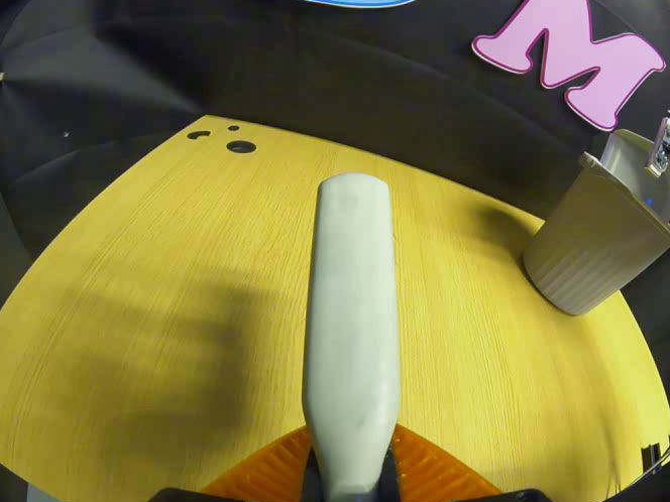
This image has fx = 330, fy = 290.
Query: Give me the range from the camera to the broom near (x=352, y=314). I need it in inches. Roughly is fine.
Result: 4 in.
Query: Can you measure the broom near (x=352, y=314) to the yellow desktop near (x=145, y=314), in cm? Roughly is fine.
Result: ~24 cm
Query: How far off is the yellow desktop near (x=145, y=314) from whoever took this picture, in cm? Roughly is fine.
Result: Somewhere near 26 cm.
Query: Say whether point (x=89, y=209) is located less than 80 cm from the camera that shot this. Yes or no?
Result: Yes
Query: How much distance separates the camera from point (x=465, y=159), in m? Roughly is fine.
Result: Approximately 0.64 m.
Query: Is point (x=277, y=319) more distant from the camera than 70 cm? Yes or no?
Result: No
